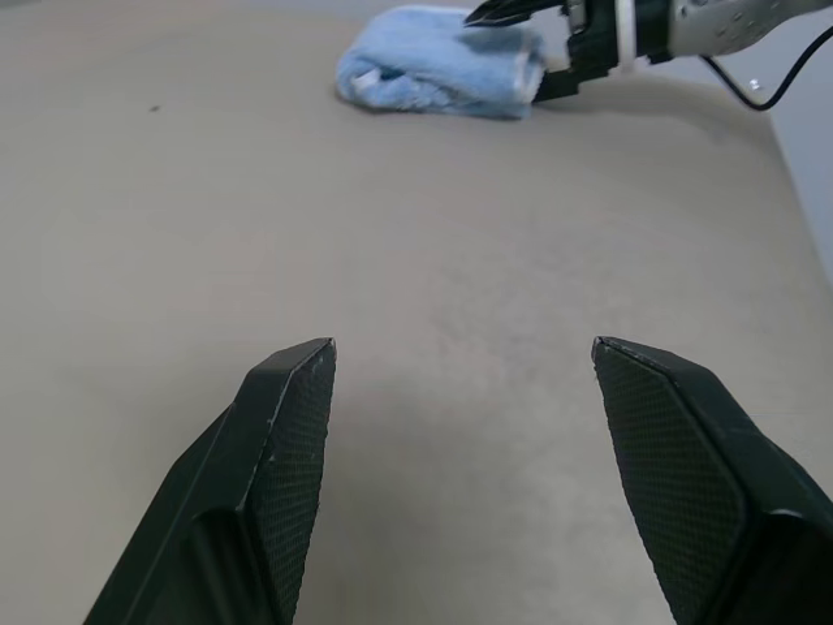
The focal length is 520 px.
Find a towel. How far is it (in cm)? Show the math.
Location: (436, 57)
Opposite edges: (344, 54), (546, 68)
Size in the image = √((546 - 344)² + (68 - 54)²) = 202 px
Actual size ≈ 14.6 cm
Distance from the camera = focal length × actual size / size in the image = 520 × 14.6 / 202 = 37.6 cm
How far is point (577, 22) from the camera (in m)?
0.336
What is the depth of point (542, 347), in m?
0.214
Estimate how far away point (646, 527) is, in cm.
8.1
